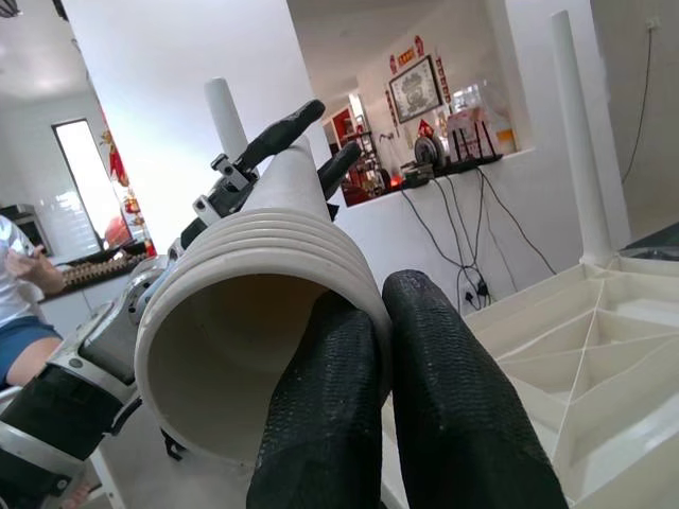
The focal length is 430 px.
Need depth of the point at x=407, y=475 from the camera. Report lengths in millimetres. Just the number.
68
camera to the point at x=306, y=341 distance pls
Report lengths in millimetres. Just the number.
68
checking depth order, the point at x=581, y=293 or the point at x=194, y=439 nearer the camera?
point at x=194, y=439
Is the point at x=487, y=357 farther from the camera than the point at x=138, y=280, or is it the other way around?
point at x=138, y=280
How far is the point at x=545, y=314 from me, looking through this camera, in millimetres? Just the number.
565
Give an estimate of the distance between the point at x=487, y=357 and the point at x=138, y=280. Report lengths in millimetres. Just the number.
260
